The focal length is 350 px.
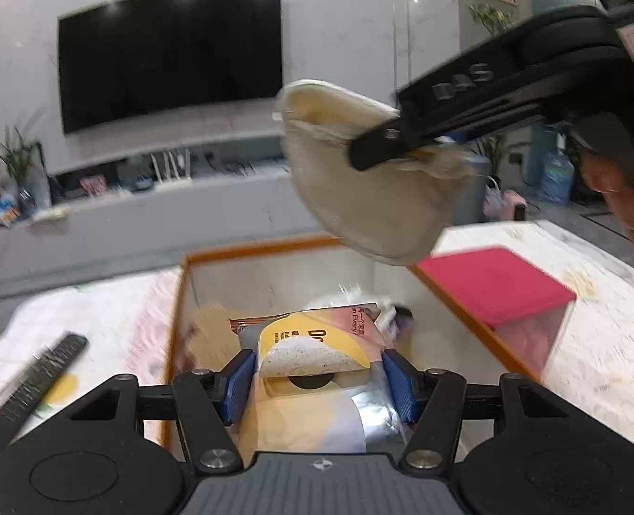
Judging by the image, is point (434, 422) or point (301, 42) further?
point (301, 42)

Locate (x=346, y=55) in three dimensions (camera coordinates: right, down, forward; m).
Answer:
(0.157, -1.100, 1.690)

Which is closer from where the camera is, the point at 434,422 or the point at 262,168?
the point at 434,422

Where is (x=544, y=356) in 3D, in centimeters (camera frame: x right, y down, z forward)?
(20.2, 8.6, 25.8)

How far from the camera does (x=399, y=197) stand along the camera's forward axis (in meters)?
0.181

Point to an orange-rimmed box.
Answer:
(178,316)

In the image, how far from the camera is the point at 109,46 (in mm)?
1270

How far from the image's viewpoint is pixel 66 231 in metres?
1.432

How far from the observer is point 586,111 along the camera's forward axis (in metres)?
0.096

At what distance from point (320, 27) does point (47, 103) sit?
151.9 centimetres

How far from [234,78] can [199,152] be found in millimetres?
432

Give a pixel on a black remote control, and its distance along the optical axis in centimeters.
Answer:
(32, 387), 27.2 centimeters

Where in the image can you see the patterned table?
(627,335)

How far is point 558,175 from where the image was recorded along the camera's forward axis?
2143mm

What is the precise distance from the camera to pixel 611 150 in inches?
3.62

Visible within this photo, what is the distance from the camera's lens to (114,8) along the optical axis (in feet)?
3.888

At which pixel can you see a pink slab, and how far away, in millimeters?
[495, 284], 250 millimeters

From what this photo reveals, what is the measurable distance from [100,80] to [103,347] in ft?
5.228

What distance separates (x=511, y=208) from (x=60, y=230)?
222.9 centimetres

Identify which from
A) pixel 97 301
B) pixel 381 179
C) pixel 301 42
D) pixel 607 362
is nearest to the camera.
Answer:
pixel 381 179

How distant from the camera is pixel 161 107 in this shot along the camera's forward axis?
1485mm
